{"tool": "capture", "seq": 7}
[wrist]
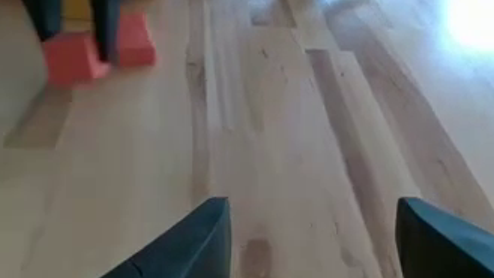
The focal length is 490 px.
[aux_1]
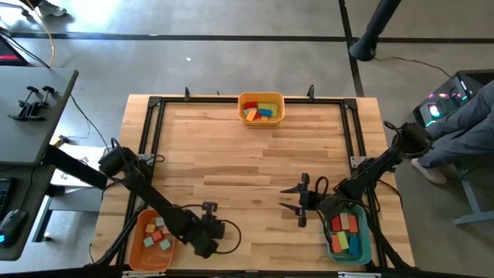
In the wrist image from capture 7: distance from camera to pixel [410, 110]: 0.371 m.
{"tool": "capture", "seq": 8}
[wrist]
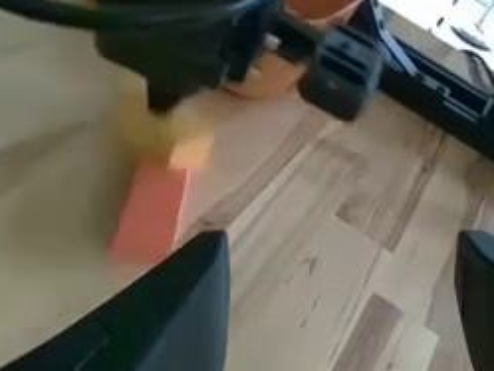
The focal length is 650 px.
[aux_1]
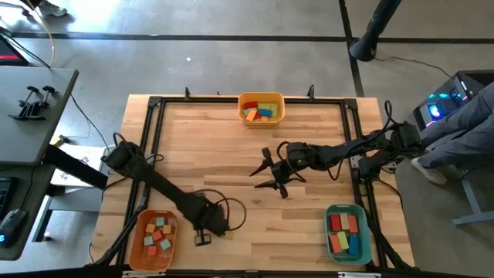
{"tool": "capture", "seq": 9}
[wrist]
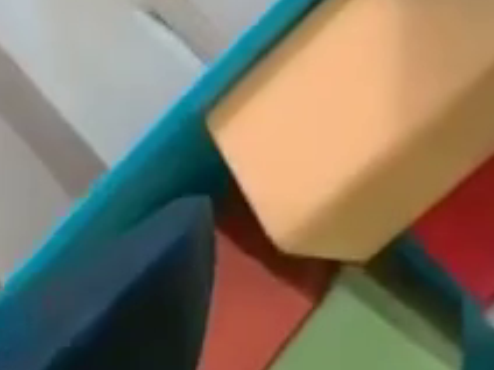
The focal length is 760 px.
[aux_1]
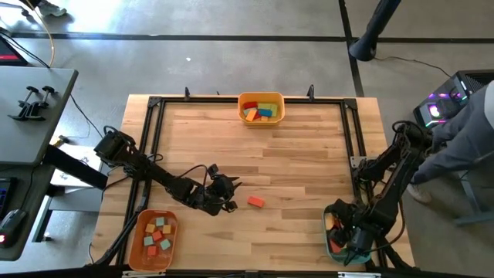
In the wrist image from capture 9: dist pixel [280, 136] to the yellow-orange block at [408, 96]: 0.023 m.
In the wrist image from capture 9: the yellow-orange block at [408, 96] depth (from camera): 0.121 m.
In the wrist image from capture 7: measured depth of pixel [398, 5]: 0.521 m.
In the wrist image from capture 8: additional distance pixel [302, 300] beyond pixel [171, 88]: 0.093 m.
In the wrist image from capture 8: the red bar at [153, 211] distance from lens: 0.331 m.
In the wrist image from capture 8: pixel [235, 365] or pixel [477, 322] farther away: Pixel [235, 365].
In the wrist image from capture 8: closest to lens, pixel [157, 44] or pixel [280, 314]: Pixel [157, 44].
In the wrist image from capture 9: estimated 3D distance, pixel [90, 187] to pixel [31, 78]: 0.030 m.
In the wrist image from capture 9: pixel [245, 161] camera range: 0.132 m.
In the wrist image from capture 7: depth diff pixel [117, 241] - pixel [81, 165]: -0.040 m.
